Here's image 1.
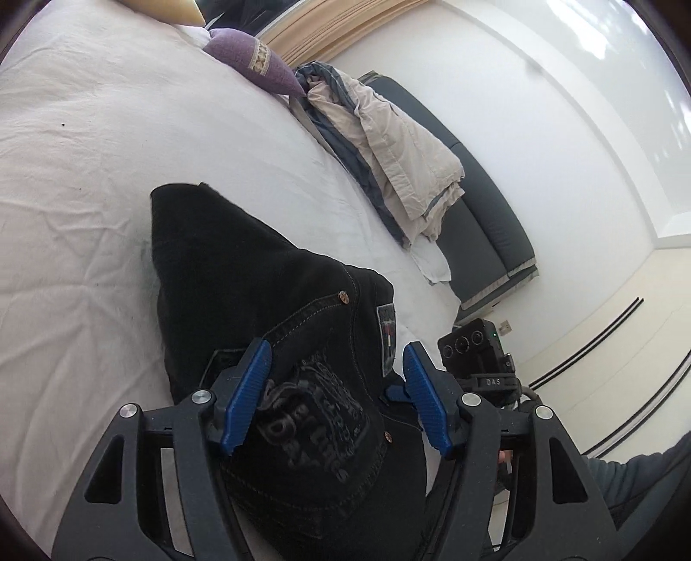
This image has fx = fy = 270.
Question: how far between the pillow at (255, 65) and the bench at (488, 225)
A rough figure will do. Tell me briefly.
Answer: Best guess: 1.5 m.

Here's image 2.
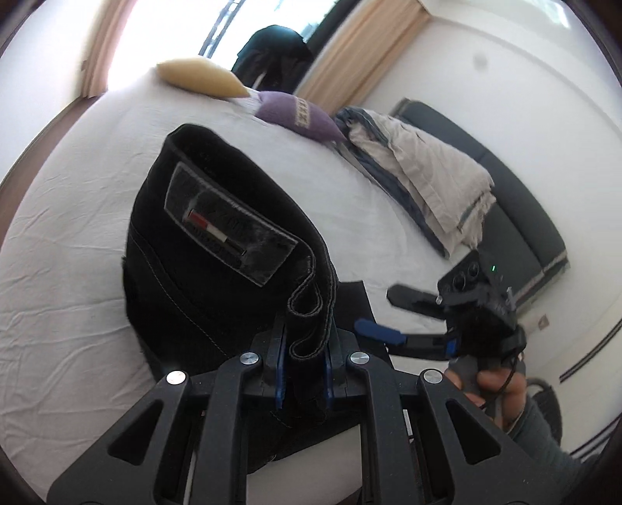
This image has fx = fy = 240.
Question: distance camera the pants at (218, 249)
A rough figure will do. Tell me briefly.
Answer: 0.1 m from the camera.

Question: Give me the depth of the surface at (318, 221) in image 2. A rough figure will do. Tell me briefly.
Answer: It's 0.5 m away.

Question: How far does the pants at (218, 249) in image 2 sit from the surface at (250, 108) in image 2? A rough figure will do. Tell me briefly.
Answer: Around 1.0 m, point to point.

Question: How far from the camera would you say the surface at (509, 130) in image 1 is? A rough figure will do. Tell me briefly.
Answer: The surface at (509, 130) in image 1 sits about 1.4 m away.

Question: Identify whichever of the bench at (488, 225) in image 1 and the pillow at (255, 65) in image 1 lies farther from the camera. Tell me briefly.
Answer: the bench

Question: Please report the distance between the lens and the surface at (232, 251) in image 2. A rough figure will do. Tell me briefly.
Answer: 0.1 m or so.

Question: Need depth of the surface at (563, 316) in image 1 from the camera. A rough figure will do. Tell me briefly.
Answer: It's roughly 1.3 m from the lens.

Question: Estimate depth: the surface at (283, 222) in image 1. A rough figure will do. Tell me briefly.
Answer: Roughly 0.3 m from the viewpoint.

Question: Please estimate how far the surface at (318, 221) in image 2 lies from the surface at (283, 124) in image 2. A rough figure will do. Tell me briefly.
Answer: I'd say 0.6 m.

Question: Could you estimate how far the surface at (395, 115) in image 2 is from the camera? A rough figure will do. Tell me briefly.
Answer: Approximately 1.8 m.

